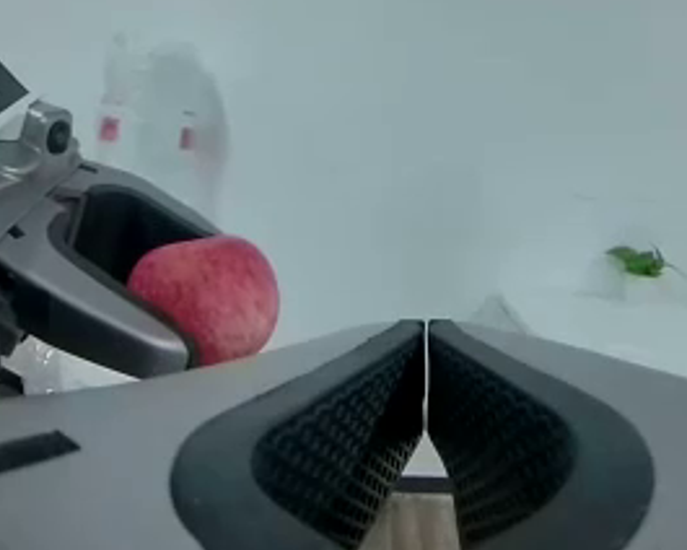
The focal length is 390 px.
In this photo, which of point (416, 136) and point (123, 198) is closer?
point (123, 198)

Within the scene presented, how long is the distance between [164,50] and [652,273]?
59.93 inches

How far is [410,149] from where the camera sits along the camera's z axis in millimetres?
1081

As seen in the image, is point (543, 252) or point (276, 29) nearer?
point (276, 29)

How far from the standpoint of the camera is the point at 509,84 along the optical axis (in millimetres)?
983

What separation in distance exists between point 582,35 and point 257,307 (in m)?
1.27

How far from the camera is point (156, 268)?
0.638 feet

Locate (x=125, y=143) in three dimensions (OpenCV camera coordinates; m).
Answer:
(-0.574, -0.294, 0.960)

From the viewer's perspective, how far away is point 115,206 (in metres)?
0.22

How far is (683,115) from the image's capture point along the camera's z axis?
0.92 metres

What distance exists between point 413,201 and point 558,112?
52.9cm

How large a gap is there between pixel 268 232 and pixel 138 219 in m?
0.98

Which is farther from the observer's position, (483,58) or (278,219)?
(278,219)

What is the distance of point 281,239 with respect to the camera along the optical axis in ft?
3.97

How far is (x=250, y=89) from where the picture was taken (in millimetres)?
1087

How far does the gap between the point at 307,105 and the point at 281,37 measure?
22.4 centimetres

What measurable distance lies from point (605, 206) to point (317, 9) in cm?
110.2

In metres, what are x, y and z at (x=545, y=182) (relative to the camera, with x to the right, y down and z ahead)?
(0.604, -0.249, 1.058)

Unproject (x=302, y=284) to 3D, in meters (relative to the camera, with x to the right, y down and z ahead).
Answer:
(-0.123, 0.028, 1.243)

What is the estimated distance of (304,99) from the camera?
107.6 centimetres

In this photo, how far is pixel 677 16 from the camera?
2.661 ft
